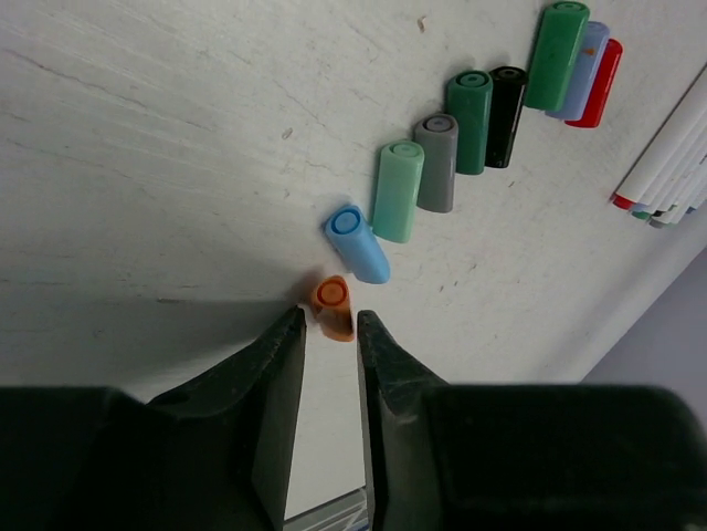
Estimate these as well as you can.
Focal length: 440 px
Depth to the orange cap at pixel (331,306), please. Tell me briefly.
Somewhere near 14.1 cm.
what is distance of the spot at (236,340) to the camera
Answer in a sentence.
I'd estimate 14.0 cm.
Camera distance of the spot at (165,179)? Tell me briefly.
Somewhere near 9.3 cm.
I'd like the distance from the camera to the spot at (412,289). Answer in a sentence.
The depth is 18.8 cm.
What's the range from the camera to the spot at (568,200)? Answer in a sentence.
I'd estimate 23.0 cm.
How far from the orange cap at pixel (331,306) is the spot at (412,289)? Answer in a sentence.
I get 5.8 cm.
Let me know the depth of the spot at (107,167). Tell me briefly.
8.4 cm from the camera.
